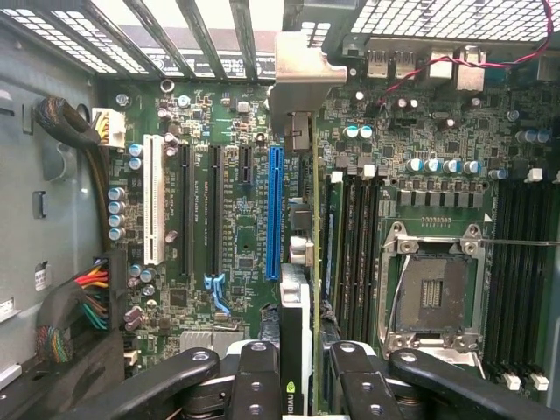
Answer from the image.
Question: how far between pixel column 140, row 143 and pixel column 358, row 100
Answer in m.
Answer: around 0.152 m

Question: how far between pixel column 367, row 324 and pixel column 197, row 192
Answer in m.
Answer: around 0.154 m

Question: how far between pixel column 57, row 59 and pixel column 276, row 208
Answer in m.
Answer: around 0.155 m

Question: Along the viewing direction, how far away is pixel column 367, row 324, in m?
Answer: around 0.248 m

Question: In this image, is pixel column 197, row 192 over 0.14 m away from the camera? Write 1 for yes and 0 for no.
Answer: 1

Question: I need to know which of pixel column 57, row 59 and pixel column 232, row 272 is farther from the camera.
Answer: pixel column 232, row 272

